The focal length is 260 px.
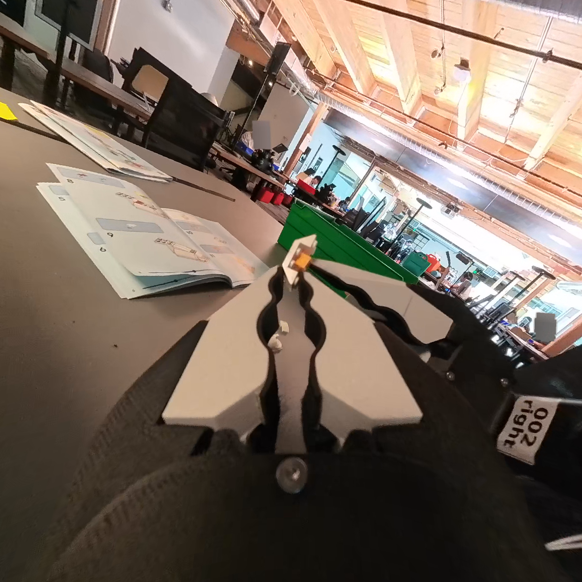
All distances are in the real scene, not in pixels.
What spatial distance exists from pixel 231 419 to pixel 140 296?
18.9cm

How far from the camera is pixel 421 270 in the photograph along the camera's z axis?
3.832 metres

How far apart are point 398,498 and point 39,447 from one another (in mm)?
144

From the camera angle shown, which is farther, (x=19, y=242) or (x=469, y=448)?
(x=19, y=242)

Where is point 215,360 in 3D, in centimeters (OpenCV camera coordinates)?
(-2.3, 2.1, 7.9)

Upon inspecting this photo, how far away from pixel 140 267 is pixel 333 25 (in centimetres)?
606.8

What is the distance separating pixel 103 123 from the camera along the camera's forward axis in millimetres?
3832

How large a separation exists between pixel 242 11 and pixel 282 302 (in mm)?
6819

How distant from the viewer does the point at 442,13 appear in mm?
3255

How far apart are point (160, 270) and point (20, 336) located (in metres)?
0.099

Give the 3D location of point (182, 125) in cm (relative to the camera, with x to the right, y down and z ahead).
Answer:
(-77.3, -117.3, 189.7)

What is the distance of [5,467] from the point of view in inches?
3.94

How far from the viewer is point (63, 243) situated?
21.8cm

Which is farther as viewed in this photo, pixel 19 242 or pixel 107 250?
pixel 107 250

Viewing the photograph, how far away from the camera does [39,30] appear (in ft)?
14.705

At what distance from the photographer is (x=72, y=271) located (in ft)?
0.653

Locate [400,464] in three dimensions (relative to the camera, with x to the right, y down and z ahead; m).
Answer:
(0.022, 0.035, 0.051)

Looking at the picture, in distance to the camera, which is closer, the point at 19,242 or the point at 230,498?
the point at 230,498

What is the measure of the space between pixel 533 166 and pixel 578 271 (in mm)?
2360

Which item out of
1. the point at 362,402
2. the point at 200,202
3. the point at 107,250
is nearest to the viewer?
the point at 362,402

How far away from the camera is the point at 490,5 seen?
269.0 cm

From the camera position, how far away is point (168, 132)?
188.6cm

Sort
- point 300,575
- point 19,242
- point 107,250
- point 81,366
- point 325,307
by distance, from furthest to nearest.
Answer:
point 107,250 > point 19,242 > point 81,366 > point 325,307 > point 300,575
